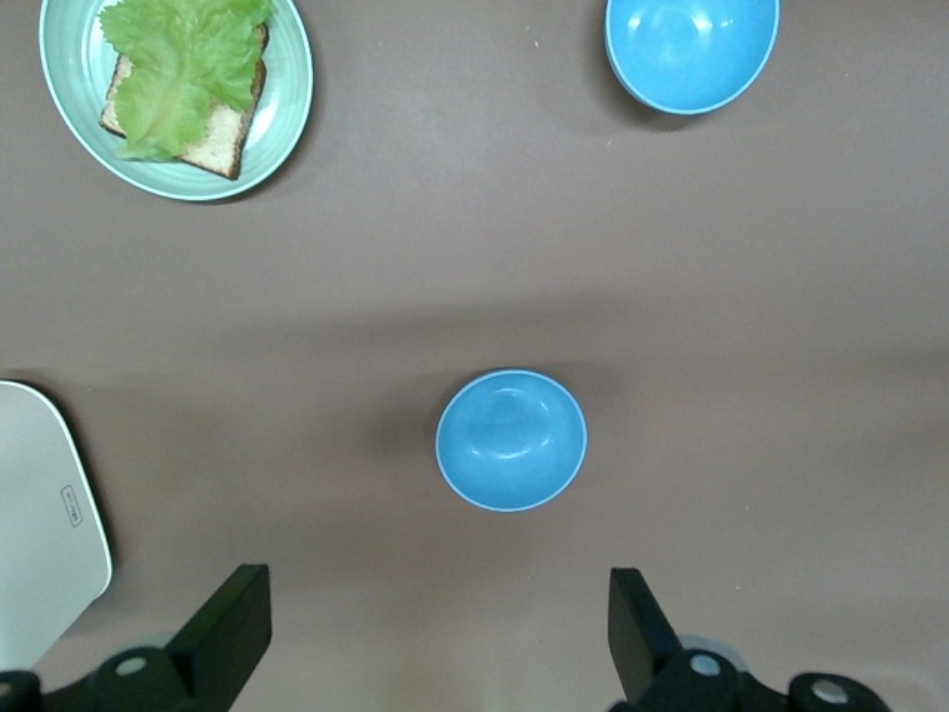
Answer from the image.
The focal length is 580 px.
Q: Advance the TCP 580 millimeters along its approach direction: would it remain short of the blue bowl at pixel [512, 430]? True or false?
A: False.
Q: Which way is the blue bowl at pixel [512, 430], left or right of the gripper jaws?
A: Right.
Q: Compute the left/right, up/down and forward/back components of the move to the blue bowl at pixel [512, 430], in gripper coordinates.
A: 42 millimeters right / 38 millimeters down / 389 millimeters forward.
